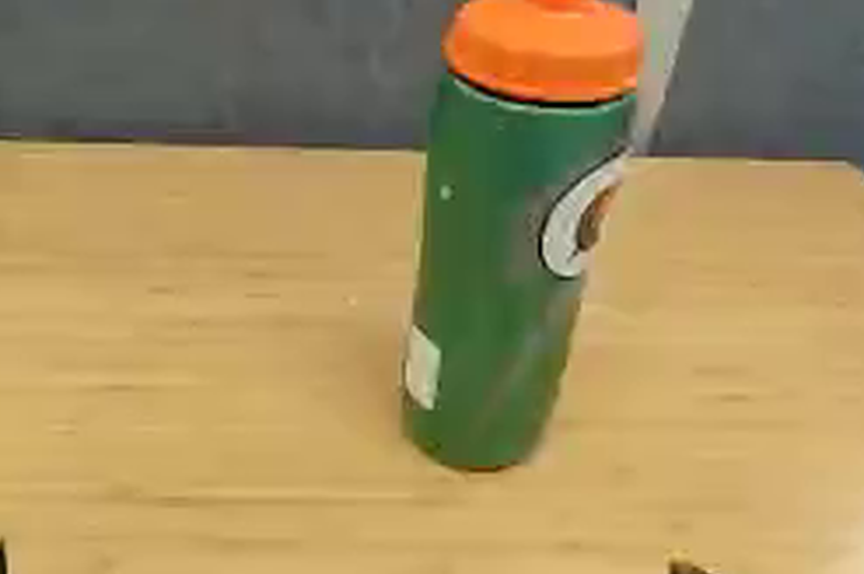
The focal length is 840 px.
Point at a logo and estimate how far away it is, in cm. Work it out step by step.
Position in the image: (575, 215)
Edges: (556, 271), (593, 169)
Size in the image = sqrt((593 - 556)**2 + (271 - 169)**2) = 109 px
Actual size ~ 4.2 cm
Distance = focal length * actual size / size in the image = 840 * 4.2 / 109 = 32.4 cm
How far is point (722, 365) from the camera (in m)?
0.472
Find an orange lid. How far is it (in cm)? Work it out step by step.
Position in the image: (554, 40)
Edges: (454, 21), (642, 35)
Size in the image = sqrt((642 - 454)**2 + (35 - 21)**2) = 189 px
Actual size ~ 6.6 cm
Distance = focal length * actual size / size in the image = 840 * 6.6 / 189 = 29.3 cm
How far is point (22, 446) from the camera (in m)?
0.411
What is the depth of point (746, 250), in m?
0.563
